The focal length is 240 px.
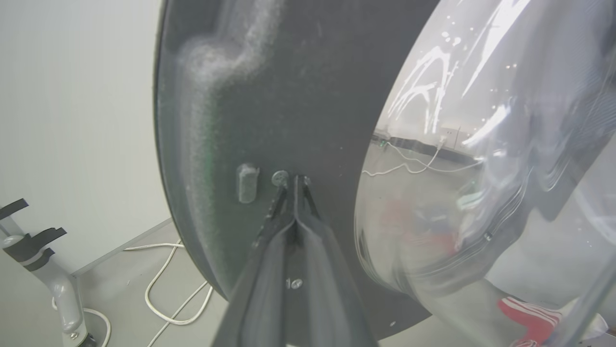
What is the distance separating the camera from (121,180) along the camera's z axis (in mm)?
718

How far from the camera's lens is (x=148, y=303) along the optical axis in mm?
615

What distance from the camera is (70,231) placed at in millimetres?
658

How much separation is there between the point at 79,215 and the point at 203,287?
1.398 feet

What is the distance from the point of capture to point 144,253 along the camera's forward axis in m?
0.775

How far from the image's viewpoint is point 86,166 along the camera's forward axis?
0.643 metres

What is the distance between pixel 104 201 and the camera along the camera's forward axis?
698 millimetres

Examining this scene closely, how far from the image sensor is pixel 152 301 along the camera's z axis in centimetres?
62.0

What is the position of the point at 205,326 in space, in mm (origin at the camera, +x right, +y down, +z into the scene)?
(-240, 386, 555)

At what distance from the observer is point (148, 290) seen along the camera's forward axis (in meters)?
0.652

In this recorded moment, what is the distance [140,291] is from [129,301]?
0.034m

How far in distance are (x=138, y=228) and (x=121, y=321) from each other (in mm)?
306

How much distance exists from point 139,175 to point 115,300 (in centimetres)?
36.4

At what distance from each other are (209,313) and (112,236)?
43.5cm

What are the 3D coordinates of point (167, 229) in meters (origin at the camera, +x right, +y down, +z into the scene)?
(-0.510, 0.235, 0.868)

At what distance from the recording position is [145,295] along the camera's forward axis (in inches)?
25.07

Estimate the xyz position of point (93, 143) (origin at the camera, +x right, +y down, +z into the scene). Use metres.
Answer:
(-0.592, -0.064, 0.641)
